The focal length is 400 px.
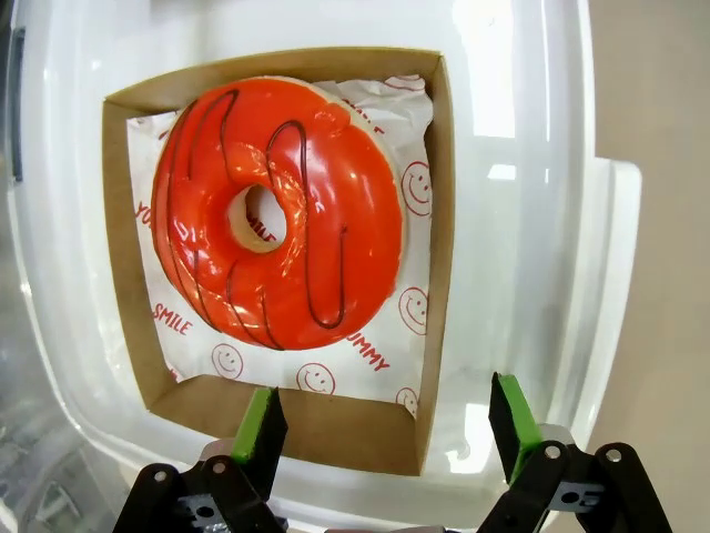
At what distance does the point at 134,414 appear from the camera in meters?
0.222

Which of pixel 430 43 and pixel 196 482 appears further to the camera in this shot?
pixel 430 43

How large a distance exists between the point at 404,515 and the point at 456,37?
205mm

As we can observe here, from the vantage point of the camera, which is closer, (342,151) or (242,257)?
(342,151)

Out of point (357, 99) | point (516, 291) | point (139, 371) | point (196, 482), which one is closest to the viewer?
point (196, 482)

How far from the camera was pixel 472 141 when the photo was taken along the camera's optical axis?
0.421ft

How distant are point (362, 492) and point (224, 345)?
0.329ft

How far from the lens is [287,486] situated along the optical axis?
18.9cm

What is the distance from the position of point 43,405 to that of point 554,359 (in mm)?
325

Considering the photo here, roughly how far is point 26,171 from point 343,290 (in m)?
0.214

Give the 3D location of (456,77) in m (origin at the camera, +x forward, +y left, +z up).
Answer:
(0.122, -0.032, 0.072)

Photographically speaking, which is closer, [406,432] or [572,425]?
[572,425]

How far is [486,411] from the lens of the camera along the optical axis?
16.0 cm

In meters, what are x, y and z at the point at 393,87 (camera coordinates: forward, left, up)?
(0.115, -0.009, 0.063)

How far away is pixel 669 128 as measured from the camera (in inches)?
4.35

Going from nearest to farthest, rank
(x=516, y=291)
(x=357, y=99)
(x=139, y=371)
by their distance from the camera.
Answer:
(x=357, y=99) < (x=516, y=291) < (x=139, y=371)

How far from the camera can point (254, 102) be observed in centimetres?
10.5

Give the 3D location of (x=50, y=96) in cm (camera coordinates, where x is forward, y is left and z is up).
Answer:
(16.6, 18.6, 11.3)

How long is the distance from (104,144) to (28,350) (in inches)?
6.70

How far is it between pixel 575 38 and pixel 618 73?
0.028 metres

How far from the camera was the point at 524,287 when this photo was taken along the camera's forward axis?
0.458 feet

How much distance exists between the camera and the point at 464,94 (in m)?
0.124

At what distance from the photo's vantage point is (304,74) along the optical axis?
0.114 meters
